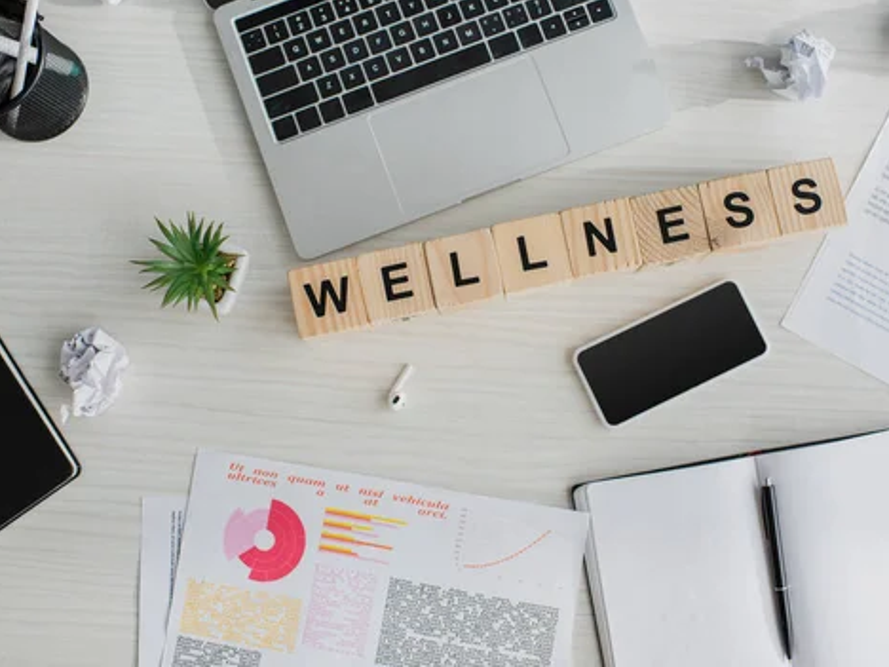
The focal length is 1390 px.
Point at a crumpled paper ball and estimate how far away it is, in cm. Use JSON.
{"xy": [92, 371], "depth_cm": 99.2}
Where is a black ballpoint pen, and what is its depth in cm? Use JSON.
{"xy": [777, 567], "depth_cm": 99.6}
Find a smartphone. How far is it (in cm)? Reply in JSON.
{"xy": [669, 352], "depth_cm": 102.2}
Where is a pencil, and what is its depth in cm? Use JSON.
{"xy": [29, 29], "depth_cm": 93.8}
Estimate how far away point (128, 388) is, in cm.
102.0
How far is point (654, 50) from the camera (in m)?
1.054
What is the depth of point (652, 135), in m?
1.042
